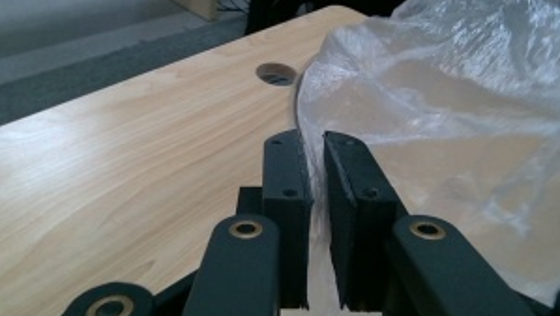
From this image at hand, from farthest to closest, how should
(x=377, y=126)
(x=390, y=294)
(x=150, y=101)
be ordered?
1. (x=150, y=101)
2. (x=377, y=126)
3. (x=390, y=294)

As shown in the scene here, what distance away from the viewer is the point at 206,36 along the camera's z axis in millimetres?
1859

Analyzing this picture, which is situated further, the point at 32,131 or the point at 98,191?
the point at 32,131

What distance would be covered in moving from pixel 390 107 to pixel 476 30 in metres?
0.064

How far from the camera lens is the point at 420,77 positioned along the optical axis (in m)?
0.185

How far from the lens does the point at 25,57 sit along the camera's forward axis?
59.41 inches

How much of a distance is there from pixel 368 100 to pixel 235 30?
1.883 metres

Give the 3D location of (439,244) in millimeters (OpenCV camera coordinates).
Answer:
(27, 14, 69)

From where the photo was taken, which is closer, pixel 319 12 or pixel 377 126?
pixel 377 126

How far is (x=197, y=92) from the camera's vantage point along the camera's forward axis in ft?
1.350

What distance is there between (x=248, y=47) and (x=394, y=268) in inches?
17.90

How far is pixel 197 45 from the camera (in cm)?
178.0

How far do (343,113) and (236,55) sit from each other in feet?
1.112

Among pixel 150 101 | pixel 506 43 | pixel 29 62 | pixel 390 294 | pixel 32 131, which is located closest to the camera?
pixel 390 294

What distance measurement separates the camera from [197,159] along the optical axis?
13.36 inches

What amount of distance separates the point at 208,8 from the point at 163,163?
5.893 ft

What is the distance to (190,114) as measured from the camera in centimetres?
38.3

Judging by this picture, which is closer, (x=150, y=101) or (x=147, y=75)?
(x=150, y=101)

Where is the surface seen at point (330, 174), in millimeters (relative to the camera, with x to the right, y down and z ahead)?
(12, 4, 97)

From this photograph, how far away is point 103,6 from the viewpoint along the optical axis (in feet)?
6.287

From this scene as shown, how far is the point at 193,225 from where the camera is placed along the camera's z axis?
0.291 meters

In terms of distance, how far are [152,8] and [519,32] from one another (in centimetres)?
205.9

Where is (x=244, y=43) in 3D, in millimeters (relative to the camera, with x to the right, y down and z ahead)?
(-45, -143, 502)
